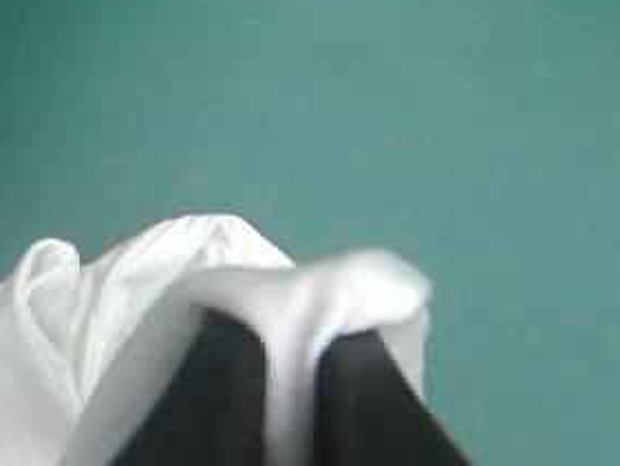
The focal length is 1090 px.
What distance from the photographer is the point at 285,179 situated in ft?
1.043

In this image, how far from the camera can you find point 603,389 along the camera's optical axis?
32.1 centimetres

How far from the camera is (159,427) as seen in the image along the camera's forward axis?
93 mm

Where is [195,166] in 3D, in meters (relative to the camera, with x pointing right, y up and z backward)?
(-0.033, 0.019, -0.314)

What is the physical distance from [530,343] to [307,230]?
0.233 feet

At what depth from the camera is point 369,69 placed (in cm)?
32.9

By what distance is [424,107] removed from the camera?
1.079ft

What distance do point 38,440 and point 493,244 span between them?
5.44 inches

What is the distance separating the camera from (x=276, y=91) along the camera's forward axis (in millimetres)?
323

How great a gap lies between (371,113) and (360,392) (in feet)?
0.760

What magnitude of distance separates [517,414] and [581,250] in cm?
5.2

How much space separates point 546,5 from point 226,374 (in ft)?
0.876

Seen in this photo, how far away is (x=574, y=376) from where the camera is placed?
0.320 meters

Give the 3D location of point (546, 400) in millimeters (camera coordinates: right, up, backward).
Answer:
(66, -46, -318)

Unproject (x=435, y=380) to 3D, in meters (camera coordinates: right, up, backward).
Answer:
(0.035, -0.041, -0.314)

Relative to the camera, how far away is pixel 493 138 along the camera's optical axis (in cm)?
33.0

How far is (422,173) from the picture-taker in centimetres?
32.5

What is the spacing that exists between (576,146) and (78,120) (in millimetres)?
150
